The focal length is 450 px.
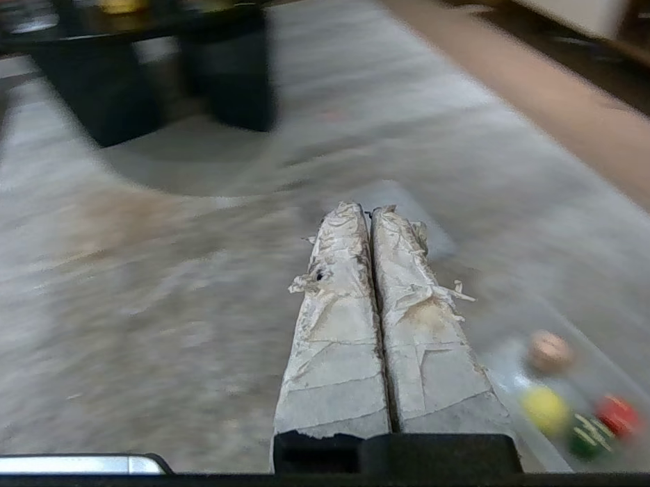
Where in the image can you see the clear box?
(511, 381)

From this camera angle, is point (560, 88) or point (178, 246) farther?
point (560, 88)

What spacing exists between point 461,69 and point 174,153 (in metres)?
0.999

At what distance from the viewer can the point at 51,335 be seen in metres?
0.890

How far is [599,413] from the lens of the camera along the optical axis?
66.4 cm

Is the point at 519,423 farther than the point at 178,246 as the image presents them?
No

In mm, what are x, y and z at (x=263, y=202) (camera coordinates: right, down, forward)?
(-156, -102, 1124)

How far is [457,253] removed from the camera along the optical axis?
37.81 inches

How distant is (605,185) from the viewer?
1.082 meters

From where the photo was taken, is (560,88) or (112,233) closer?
(112,233)

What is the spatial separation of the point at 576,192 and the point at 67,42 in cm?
115.0

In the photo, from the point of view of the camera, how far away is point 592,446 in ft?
2.047

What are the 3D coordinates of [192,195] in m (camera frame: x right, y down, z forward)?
(-0.346, -0.124, 1.164)

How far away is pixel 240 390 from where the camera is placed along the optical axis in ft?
2.559

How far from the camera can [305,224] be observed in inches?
41.58

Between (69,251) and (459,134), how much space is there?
1062 mm

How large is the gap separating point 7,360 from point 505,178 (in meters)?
1.169

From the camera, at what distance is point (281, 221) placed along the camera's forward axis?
107.0cm
